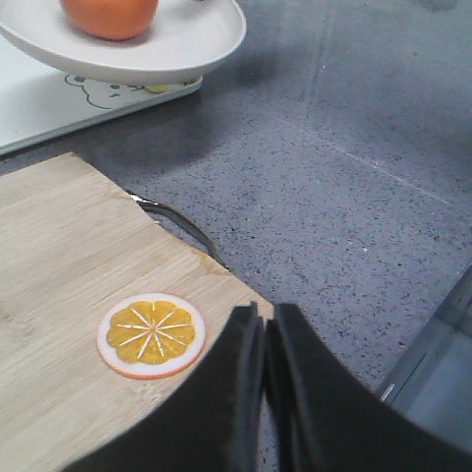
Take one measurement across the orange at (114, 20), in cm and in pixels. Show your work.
True size ≈ 6.0 cm
Edge pixels: (71, 20), (152, 20)
Apparent size = 152 − 71 = 81 px
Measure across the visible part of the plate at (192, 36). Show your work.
True size ≈ 16.3 cm
Edge pixels: (10, 42), (240, 42)
Apparent size = 240 − 10 = 230 px
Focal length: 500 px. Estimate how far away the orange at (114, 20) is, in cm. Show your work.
Distance from the camera = focal length × true size ÷ apparent size = 500 × 6.0 ÷ 81 = 37.0 cm
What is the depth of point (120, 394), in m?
0.25
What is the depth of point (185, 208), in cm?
39.2
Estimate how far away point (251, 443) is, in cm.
8.4
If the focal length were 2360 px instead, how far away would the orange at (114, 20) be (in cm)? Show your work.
Distance from the camera = focal length × true size ÷ apparent size = 2360 × 6.0 ÷ 81 = 174.8 cm
